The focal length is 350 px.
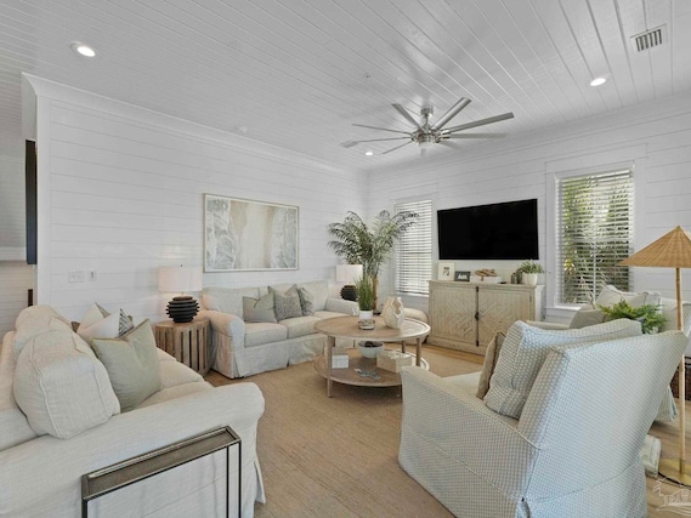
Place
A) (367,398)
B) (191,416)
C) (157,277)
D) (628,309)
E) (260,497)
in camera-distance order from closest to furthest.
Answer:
1. (191,416)
2. (260,497)
3. (628,309)
4. (367,398)
5. (157,277)

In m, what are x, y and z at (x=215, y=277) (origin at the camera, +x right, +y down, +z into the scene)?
(-1.69, 0.24, 4.47)

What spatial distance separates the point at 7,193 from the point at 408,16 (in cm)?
644

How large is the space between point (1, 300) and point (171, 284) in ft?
13.3

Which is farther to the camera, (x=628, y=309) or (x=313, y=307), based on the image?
(x=313, y=307)

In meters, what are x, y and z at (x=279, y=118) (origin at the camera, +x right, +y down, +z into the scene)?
(-0.76, -1.63, 4.01)

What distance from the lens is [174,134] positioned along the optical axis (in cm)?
404

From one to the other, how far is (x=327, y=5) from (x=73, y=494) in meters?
2.80

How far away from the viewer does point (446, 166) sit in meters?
5.47

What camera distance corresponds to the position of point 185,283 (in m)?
3.64

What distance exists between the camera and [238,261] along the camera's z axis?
4691mm

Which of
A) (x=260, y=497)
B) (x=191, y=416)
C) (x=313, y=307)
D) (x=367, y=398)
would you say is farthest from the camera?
(x=313, y=307)

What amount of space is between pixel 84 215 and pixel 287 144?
2.63 metres

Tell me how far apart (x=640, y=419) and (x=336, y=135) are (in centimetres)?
401

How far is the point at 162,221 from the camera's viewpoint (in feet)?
13.0

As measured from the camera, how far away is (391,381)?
3121mm

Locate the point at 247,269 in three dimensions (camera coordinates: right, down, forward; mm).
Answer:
(-1366, 153, 4784)

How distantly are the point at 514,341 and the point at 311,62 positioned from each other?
259 centimetres

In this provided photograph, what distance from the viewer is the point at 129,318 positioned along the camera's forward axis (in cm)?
237

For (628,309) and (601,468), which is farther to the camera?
(628,309)

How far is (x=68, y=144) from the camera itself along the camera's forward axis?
3296 millimetres

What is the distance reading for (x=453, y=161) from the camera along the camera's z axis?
17.6 feet

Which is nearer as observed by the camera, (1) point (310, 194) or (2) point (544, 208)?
(2) point (544, 208)
